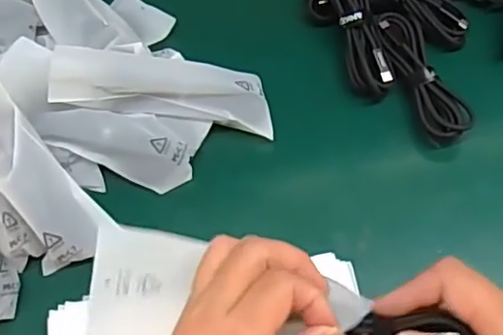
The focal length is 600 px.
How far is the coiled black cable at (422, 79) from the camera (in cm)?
45.3
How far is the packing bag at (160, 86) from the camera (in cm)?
41.5
